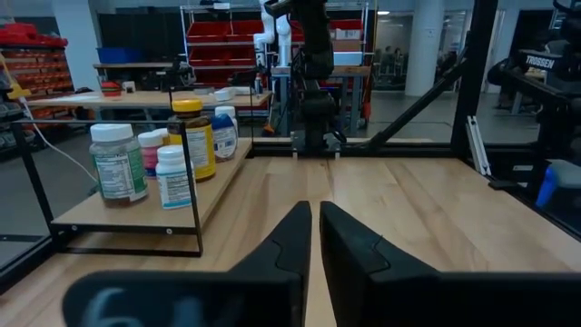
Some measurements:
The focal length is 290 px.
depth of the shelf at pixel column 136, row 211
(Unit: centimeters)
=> 40.9 cm from the camera.
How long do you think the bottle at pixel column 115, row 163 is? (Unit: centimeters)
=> Approximately 10.9 cm.
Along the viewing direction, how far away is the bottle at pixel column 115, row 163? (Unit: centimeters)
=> The depth is 39.5 cm.
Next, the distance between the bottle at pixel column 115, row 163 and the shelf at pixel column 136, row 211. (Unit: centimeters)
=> Around 7.2 cm.
